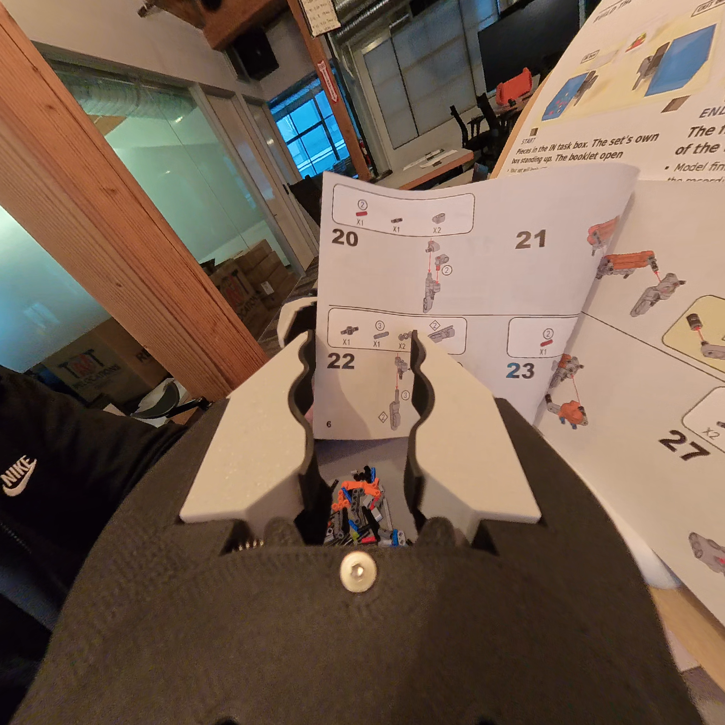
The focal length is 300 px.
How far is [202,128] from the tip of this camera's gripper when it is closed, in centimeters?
467.3

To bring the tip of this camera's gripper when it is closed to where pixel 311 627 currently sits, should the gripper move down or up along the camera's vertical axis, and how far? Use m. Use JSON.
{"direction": "down", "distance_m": 0.053}

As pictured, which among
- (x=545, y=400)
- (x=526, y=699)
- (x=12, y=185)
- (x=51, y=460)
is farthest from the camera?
(x=12, y=185)

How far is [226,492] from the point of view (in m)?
0.065

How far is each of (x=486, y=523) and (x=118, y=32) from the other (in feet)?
13.641

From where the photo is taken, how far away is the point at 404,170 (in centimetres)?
223.7

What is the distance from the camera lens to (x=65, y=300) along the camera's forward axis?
7.171 feet

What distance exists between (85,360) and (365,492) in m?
3.353

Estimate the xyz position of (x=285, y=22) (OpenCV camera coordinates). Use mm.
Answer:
(-1147, -5068, 4539)

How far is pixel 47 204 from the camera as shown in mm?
582

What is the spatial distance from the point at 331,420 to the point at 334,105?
5.062 m

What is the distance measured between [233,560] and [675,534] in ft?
0.481

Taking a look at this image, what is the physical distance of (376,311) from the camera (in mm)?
143

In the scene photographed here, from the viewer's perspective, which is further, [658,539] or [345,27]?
[345,27]

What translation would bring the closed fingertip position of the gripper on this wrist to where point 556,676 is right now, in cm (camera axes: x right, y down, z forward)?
(2.5, 5.6, -11.3)

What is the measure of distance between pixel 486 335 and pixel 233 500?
13.0cm

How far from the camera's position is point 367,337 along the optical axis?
0.145m

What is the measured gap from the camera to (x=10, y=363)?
7.112ft

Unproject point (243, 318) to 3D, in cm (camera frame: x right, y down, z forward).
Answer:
(-124.3, -45.5, 317.3)

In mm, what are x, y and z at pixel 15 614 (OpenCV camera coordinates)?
(-351, 256, 308)

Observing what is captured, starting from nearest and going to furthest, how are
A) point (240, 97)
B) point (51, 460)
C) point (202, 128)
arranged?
point (51, 460) → point (202, 128) → point (240, 97)

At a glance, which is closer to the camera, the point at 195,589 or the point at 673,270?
the point at 195,589

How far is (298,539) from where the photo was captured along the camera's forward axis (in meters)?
0.057

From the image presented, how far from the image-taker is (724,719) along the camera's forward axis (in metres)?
0.174

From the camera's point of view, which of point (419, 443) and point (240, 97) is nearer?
point (419, 443)

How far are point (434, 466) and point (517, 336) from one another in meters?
0.105

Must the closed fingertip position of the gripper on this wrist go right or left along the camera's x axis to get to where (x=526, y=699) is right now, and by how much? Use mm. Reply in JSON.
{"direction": "right", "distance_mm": 20}
